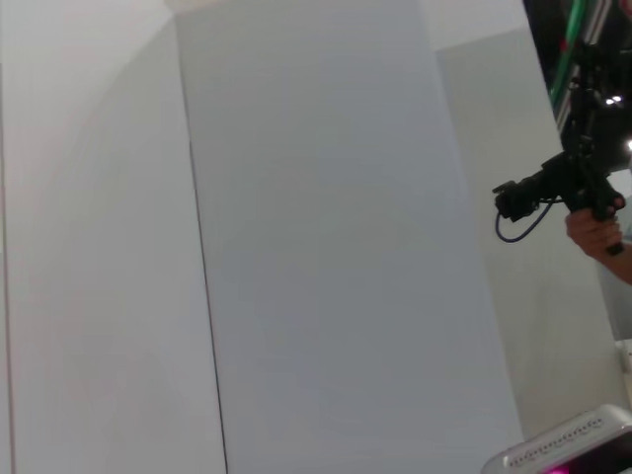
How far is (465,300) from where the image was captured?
2.722 feet

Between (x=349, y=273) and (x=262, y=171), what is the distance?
0.205 meters

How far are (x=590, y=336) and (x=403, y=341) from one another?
117.6cm

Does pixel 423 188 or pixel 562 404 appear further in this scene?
pixel 562 404

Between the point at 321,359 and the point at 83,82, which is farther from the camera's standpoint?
the point at 321,359

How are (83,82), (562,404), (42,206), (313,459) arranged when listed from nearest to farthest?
(42,206)
(83,82)
(313,459)
(562,404)

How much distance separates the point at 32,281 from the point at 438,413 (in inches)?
20.93

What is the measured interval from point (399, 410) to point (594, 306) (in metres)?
1.221

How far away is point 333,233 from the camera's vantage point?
87.3 cm

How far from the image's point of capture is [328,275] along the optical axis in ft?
2.825

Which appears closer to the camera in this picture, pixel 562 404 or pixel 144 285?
pixel 144 285

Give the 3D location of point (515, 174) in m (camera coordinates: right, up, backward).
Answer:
(0.639, 0.204, -1.873)

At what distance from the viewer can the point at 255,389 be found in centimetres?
84.0

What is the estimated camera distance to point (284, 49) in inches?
37.27

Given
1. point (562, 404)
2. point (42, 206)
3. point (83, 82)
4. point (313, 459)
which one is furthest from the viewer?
point (562, 404)

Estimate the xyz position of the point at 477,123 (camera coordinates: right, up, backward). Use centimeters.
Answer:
(53.3, 36.9, -192.1)

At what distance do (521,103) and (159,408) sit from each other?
5.269 feet

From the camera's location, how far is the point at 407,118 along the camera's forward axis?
898 mm

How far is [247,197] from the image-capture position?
2.965 ft

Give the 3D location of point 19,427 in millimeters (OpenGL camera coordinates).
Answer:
(-226, -146, -474)

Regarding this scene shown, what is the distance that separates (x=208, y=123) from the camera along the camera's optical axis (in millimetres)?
938

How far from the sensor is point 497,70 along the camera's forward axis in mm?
1939

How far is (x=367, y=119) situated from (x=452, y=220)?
0.649 feet
